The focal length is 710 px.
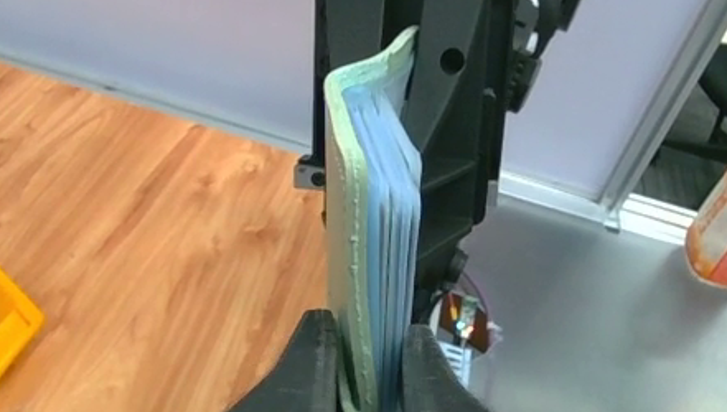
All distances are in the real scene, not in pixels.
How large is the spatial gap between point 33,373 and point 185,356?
0.13 m

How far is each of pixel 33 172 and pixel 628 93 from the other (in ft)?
2.32

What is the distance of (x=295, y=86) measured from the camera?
0.98 metres

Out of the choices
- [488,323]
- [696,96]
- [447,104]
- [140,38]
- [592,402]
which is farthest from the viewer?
[696,96]

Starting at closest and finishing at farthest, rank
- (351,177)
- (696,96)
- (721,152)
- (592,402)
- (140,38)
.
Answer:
1. (351,177)
2. (592,402)
3. (140,38)
4. (721,152)
5. (696,96)

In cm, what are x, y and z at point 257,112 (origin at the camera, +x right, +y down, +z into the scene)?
(-14.9, -13.1, 102.2)

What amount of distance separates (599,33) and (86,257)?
0.62m

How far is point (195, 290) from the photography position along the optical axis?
730 millimetres

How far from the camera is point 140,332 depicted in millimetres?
678

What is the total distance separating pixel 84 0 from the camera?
37.97 inches

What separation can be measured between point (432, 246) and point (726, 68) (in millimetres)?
2456

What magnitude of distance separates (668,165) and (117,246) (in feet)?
7.74

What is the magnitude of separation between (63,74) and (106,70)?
58 millimetres

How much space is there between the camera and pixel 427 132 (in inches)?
8.74

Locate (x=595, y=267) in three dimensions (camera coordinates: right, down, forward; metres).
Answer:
(0.291, 0.078, 0.881)

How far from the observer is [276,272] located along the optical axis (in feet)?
2.53

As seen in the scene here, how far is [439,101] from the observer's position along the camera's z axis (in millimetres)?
225

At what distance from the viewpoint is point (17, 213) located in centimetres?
75.9

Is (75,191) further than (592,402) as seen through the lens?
Yes

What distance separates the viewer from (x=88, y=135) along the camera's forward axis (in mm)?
873

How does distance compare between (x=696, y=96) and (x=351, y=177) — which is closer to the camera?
(x=351, y=177)

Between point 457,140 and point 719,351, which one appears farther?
point 719,351

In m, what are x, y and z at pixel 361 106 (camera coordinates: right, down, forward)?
(0.000, -0.019, 0.140)
